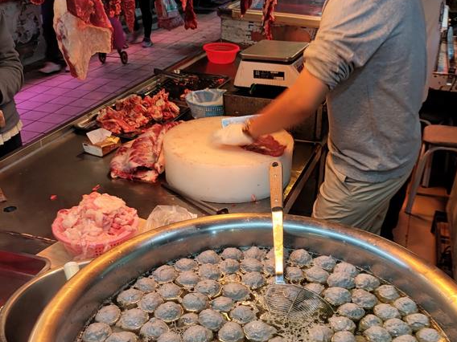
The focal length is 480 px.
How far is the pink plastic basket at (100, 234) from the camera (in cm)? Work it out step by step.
Endpoints: (55, 239), (136, 212)
True size ~ 33.7 cm
Size in pixels = sqrt((136 - 55)**2 + (239 - 212)**2) = 85 px
Distance from the camera = focal length * true size / size in pixels = 480 * 33.7 / 85 = 190.3 cm
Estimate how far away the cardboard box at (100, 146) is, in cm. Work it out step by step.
Endpoints: (83, 151), (120, 144)
True size ~ 22.1 cm
Size in pixels = sqrt((120 - 83)**2 + (151 - 144)**2) = 38 px
Distance from the camera = focal length * true size / size in pixels = 480 * 22.1 / 38 = 279.2 cm
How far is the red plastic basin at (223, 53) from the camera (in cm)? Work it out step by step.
Endpoints: (203, 49), (240, 49)
True size ~ 31.2 cm
Size in pixels = 240 - 203 = 37 px
Distance from the camera = focal length * true size / size in pixels = 480 * 31.2 / 37 = 404.8 cm
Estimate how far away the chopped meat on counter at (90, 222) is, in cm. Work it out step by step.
Endpoints: (53, 222), (139, 222)
True size ~ 35.3 cm
Size in pixels = 139 - 53 = 86 px
Distance from the camera = focal length * true size / size in pixels = 480 * 35.3 / 86 = 197.0 cm
